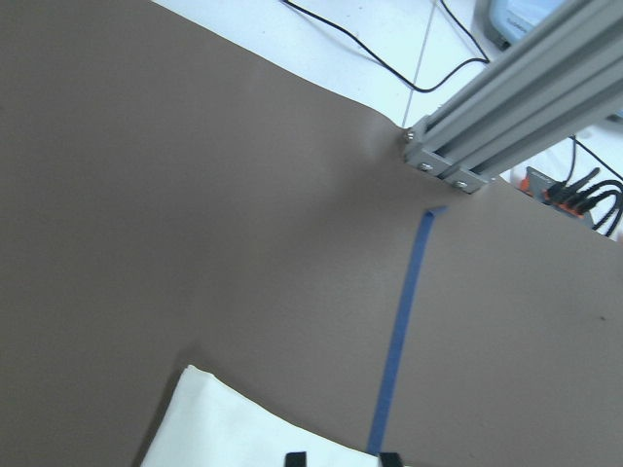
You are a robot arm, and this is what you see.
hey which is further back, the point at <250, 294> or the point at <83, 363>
The point at <250, 294>
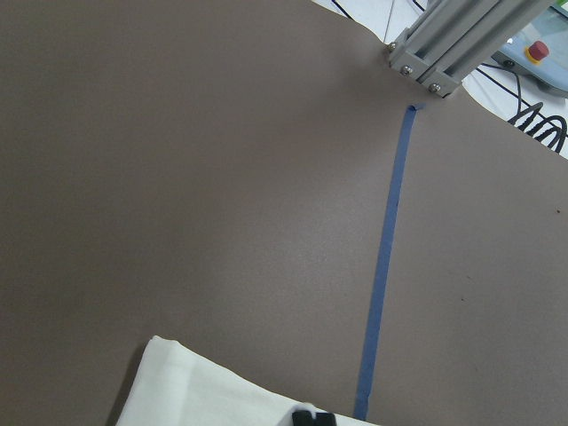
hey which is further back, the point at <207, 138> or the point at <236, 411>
The point at <207, 138>
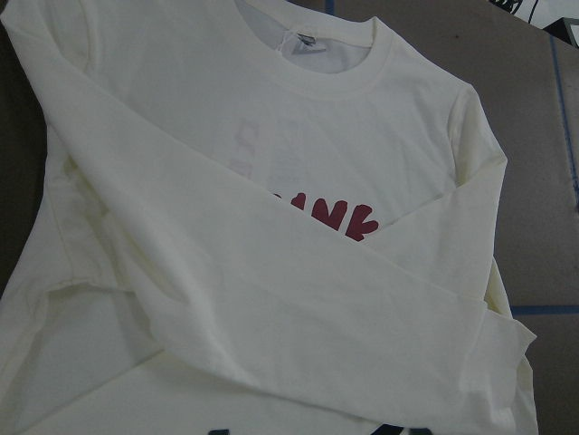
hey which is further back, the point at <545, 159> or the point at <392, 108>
The point at <545, 159>
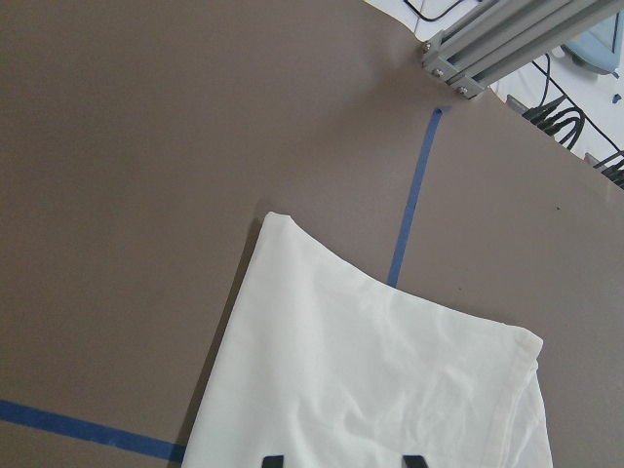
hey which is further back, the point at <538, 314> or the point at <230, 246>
The point at <538, 314>
